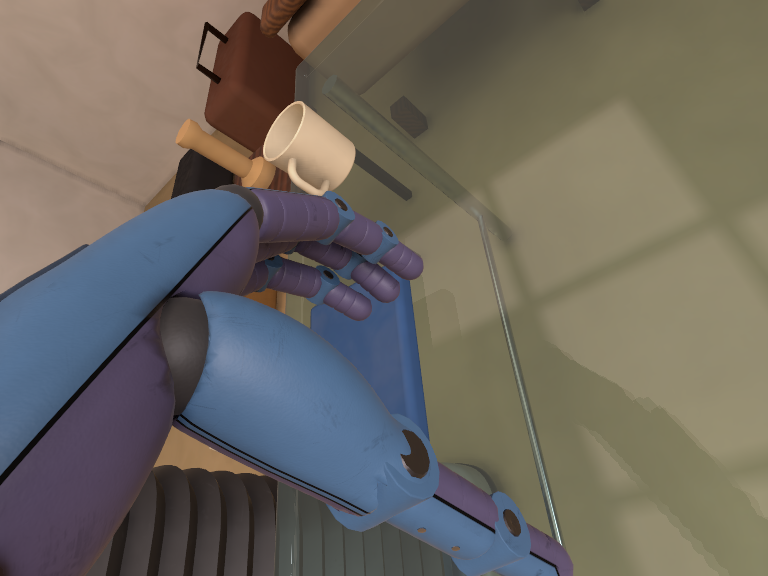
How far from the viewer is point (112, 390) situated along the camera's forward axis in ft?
0.221

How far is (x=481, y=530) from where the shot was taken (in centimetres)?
11.5

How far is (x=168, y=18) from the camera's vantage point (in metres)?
2.992

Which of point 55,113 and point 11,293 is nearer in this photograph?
point 11,293

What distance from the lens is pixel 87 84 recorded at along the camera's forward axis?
131.16 inches

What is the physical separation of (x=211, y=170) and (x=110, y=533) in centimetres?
312.4

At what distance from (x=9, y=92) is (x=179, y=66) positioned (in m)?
1.269

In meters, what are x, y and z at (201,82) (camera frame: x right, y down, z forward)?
(-1.335, -1.503, 3.384)

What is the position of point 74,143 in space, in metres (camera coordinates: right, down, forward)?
(-2.509, -1.171, 3.749)

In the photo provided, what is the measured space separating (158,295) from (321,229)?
9.1cm

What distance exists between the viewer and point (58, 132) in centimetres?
365.1

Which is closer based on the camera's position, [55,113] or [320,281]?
[320,281]

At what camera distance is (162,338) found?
8.0 cm

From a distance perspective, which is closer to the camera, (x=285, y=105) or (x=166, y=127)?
(x=285, y=105)

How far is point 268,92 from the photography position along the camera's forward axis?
2.337m

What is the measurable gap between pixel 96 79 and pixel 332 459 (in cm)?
410.1

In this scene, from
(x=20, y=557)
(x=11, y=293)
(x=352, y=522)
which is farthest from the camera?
(x=352, y=522)

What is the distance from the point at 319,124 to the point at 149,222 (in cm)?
54.4

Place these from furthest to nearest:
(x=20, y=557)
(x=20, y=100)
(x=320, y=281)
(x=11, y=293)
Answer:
(x=20, y=100), (x=320, y=281), (x=11, y=293), (x=20, y=557)

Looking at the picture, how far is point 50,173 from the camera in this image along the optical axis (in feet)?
12.666

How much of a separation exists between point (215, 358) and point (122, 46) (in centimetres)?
386.6

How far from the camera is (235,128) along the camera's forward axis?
2.369 m

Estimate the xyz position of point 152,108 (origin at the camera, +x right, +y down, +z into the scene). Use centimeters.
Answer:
(-176.9, -137.1, 353.4)
